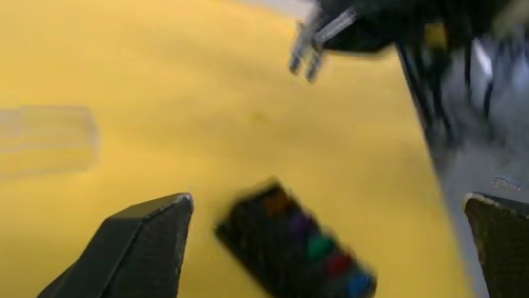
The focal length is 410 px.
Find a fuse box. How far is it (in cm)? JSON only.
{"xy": [298, 259], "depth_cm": 23.0}
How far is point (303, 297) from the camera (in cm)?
22.3
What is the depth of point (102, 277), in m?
0.061
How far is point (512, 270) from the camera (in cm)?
8.1
